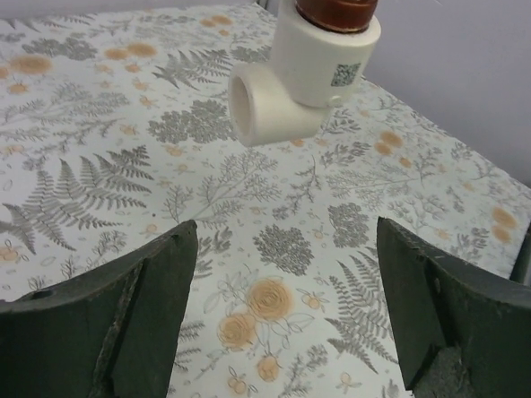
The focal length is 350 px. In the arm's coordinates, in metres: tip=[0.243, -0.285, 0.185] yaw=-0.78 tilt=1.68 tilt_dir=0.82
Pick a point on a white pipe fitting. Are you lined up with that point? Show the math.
White pipe fitting: at (282, 98)
Where the gripper would land if lowered vertically: (226, 374)
Gap right in the picture: about -0.015 m, after correcting for the viewing angle (in raw pixels, the point is right of the landing spot)
Gap up in the picture: about 0.025 m
Picture right, in the arm's axes = (cos(yaw), sin(yaw)) = (cos(-0.78), sin(-0.78)) = (0.711, -0.703)
Picture up, in the arm's axes = (-sin(yaw), cos(yaw)) = (0.703, 0.711)
Move = gap right * picture right + gap up * picture up = -0.015 * (0.711, -0.703) + 0.025 * (0.703, 0.711) = (0.007, 0.028) m
Target = tip + move = (0.243, -0.285) + (0.007, 0.028) = (0.250, -0.257) m
Length of the move = sqrt(0.007^2 + 0.028^2) = 0.029 m
Lined up (within 0.02 m)? 0.029 >= 0.02, so no
